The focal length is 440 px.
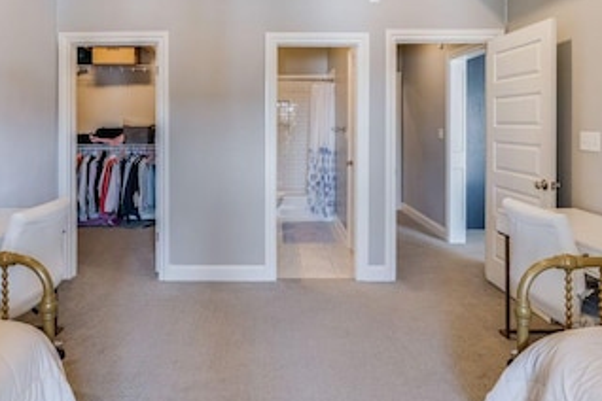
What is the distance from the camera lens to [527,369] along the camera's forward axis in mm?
1489

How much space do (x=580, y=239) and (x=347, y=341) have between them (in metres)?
1.31

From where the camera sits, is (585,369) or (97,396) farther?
(97,396)

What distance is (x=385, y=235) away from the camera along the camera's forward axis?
3.60m

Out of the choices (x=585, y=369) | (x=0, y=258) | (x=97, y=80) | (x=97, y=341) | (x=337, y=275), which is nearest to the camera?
(x=585, y=369)

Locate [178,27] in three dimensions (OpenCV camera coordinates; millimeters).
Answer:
(-976, -1377, 3235)

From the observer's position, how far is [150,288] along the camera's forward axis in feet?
10.9

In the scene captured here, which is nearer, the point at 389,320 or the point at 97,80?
the point at 389,320

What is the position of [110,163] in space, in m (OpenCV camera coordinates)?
(-2.38, -0.49, 5.22)

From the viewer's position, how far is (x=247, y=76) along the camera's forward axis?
10.9ft

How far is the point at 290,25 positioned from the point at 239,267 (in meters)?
1.96

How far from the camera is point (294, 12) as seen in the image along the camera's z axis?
3.28 m

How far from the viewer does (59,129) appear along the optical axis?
10.8ft

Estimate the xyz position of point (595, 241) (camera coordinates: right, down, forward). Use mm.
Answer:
(1350, 165, 2178)

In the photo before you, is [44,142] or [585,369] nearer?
[585,369]

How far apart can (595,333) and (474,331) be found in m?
1.45

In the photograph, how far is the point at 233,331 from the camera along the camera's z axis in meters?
2.70

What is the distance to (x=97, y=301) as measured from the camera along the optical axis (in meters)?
3.07

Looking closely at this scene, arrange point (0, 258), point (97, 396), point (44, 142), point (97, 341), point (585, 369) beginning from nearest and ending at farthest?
point (585, 369), point (0, 258), point (97, 396), point (97, 341), point (44, 142)

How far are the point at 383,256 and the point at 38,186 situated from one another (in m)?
2.69

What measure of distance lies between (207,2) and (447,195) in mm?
3246

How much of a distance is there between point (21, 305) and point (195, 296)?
138cm

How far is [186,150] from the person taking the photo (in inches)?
133
